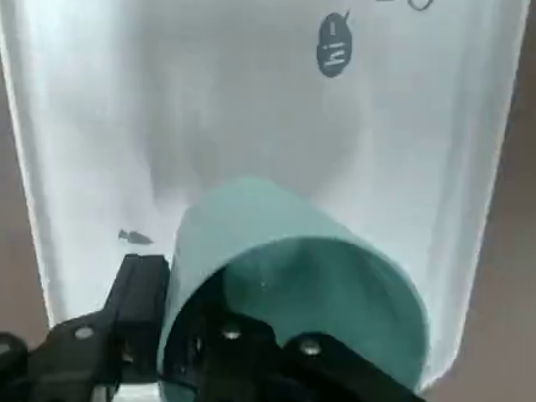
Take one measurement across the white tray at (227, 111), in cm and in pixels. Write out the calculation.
Physical size ~ 23.0 cm
Opposite edges: (12, 111), (506, 111)
Size in pixels = 506 - 12 = 494 px
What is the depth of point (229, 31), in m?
0.20
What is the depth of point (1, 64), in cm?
19.9
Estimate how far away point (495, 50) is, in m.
0.21
